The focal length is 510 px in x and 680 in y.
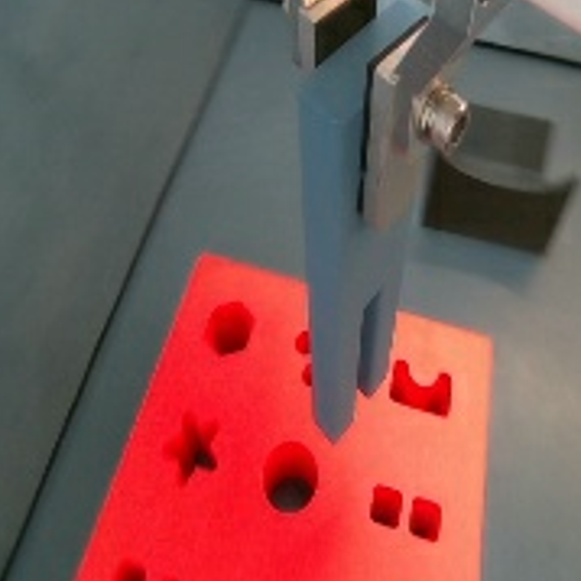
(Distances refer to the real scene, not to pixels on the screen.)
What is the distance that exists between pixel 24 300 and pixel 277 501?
0.21 meters

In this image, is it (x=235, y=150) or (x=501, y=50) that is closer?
(x=235, y=150)

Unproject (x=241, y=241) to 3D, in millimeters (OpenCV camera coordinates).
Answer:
(-44, -34, 471)

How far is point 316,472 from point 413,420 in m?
0.07

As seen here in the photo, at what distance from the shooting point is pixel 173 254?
0.47 m

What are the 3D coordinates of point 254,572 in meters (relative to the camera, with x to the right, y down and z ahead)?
(-0.020, 0.124, 0.301)

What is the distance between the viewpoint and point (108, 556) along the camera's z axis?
1.011 feet

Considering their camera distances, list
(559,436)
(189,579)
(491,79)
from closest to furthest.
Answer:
(189,579)
(559,436)
(491,79)

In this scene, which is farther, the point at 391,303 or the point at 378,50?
the point at 391,303

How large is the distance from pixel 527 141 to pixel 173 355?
0.37 metres

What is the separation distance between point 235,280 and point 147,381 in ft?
0.31

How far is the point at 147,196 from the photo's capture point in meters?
0.48

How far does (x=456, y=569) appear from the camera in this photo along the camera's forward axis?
29.6 cm

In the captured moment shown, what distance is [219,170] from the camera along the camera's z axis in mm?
511

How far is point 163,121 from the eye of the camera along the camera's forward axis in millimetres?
503

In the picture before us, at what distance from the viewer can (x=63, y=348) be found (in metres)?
0.40

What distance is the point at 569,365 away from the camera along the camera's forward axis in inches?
15.90

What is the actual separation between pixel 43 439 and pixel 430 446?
27.4 centimetres

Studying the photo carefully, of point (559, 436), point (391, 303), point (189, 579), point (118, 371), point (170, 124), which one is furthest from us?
point (170, 124)

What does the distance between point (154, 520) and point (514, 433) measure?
0.26 m

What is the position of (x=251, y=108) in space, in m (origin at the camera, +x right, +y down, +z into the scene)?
(-0.041, -0.147, 0.549)

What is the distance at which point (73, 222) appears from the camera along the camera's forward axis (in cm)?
42.0

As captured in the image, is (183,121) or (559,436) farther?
(183,121)
